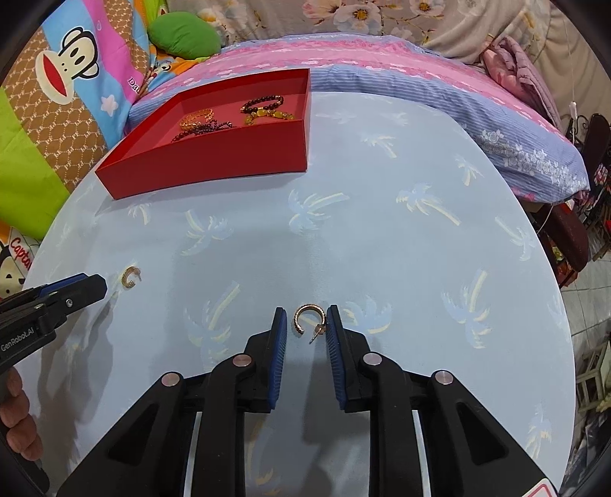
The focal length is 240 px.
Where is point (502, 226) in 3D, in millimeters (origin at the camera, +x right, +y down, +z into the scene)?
(170, -26, 152)

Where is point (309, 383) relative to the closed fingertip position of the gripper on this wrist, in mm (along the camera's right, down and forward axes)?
(0, 27, -22)

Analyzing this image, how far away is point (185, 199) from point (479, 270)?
24.7cm

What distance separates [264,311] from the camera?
0.131 meters

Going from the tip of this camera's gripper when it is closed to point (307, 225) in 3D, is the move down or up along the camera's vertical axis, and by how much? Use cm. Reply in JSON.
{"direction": "up", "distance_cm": 5.8}

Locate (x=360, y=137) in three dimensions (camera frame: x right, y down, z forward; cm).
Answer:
(5.7, -12.8, 22.7)

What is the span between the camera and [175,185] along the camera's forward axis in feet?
0.669

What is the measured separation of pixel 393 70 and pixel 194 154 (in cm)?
43.3

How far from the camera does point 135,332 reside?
12.6 centimetres

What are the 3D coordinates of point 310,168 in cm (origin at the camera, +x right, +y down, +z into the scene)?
(0.3, -7.8, 19.9)

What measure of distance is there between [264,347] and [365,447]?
0.073 metres

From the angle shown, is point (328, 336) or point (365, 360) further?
point (328, 336)

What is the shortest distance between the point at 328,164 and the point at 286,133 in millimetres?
53

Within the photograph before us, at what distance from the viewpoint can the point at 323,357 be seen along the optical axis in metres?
0.115

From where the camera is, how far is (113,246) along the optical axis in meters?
0.171

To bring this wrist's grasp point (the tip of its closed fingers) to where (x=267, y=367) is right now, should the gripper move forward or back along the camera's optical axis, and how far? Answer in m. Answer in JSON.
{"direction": "back", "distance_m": 0.053}

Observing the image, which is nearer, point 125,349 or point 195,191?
point 125,349

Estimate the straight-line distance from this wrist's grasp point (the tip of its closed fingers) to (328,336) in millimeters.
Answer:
25

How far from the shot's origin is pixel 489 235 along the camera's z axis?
148 millimetres

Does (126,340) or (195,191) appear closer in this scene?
(126,340)

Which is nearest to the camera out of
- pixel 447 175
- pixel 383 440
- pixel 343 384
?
pixel 383 440

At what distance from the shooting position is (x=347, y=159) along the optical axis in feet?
0.668

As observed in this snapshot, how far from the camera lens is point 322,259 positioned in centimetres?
14.7

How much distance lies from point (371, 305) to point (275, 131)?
141mm

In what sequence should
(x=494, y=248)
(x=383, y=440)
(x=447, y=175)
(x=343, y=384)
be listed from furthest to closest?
(x=447, y=175) > (x=494, y=248) > (x=343, y=384) > (x=383, y=440)

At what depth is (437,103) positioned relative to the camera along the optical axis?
32.1 centimetres

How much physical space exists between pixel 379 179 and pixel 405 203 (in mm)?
33
